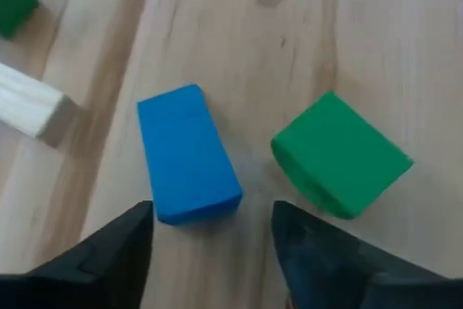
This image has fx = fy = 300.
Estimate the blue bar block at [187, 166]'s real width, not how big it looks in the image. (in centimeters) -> 2.9 centimeters
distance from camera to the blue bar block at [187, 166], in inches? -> 4.4 inches
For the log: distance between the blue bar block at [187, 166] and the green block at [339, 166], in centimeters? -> 5.4 centimeters
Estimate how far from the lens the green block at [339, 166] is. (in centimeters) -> 10.5 centimeters
